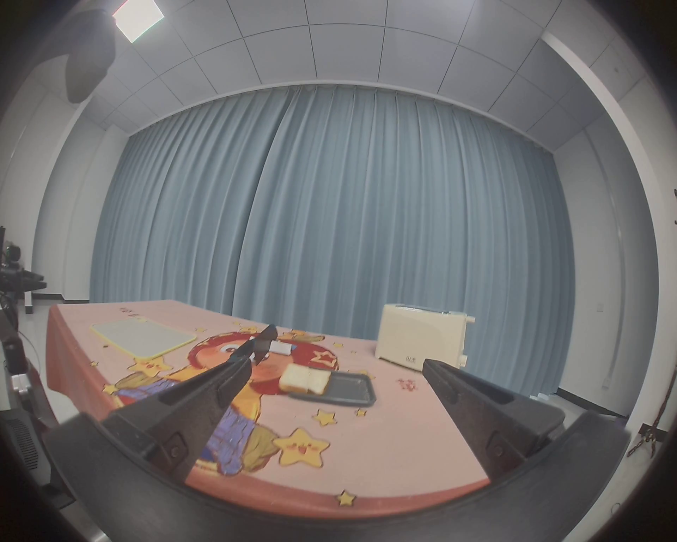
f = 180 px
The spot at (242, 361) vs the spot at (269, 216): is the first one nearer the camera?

yes

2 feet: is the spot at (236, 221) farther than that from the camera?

yes

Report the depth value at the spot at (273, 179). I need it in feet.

4.1 feet

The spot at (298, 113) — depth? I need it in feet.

4.3 feet

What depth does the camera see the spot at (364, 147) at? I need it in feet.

4.1 feet

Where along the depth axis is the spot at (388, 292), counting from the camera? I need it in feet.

3.7 feet

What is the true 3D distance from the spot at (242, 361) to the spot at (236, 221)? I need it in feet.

4.6 feet

